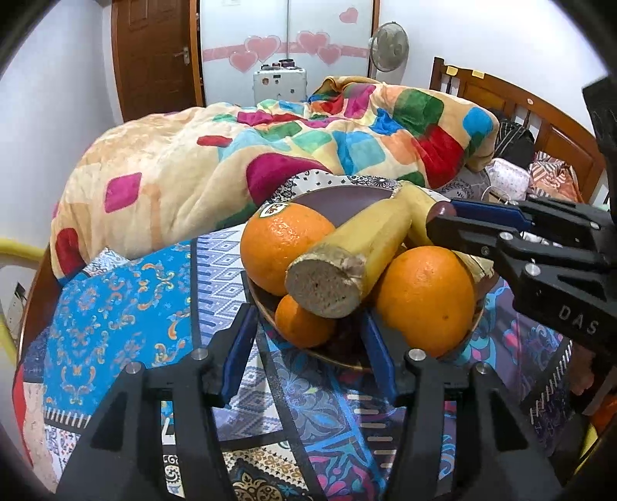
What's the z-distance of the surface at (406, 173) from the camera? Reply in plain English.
46.7 cm, roughly.
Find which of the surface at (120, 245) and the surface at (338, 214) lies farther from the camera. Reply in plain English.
I think the surface at (120, 245).
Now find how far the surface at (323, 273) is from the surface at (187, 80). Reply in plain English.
The distance is about 257.5 cm.
